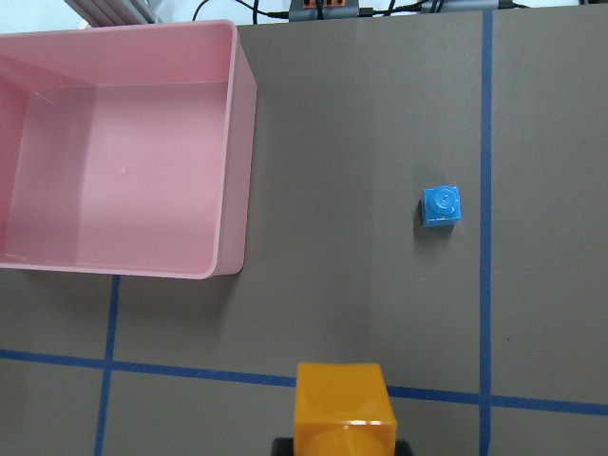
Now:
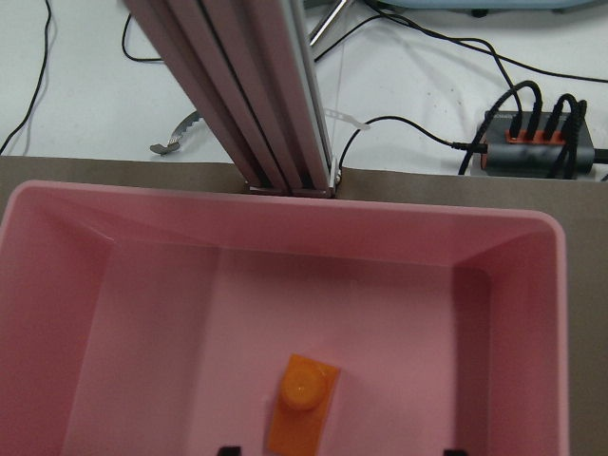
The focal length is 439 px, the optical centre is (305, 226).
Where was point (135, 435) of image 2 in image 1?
[48, 206]
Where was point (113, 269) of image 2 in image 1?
[31, 103]
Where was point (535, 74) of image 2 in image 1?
out of view
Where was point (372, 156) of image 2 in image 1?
hidden
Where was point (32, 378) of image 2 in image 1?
out of view
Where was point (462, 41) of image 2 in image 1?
out of view
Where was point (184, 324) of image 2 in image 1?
[79, 134]
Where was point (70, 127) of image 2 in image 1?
[12, 25]
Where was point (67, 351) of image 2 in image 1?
out of view
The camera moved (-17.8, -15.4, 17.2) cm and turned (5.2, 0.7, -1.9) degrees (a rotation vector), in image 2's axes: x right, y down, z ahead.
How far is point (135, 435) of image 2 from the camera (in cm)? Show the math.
Match in image 1: (48, 206)
Lens distortion: small
With the camera's turn undone = (48, 206) rotated by (-5.2, -0.7, 1.9) degrees = (41, 237)
Shift in y = 237 - 435 = -198 px
Pixels from centre = 237 - 226 = 11 px
Depth = (focal length * move down - pixels from centre * move ahead) / shift = (439 * (-15.4) - 11 * 17.2) / (-198) = (-6760.6 - 189.2) / (-198) = -6949.8 / (-198) = 35.1 cm
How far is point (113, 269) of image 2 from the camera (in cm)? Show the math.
Match in image 1: (31, 103)
Lens distortion: small
With the camera's turn undone = (31, 103) rotated by (-5.2, -0.7, 1.9) degrees = (33, 135)
Shift in y = 135 - 269 = -134 px
Pixels from centre = 135 - 226 = -91 px
Depth = (focal length * move down - pixels from centre * move ahead) / shift = (439 * (-15.4) - (-91) * 17.2) / (-134) = (-6760.6 - (-1565.2)) / (-134) = -5195.4 / (-134) = 38.8 cm
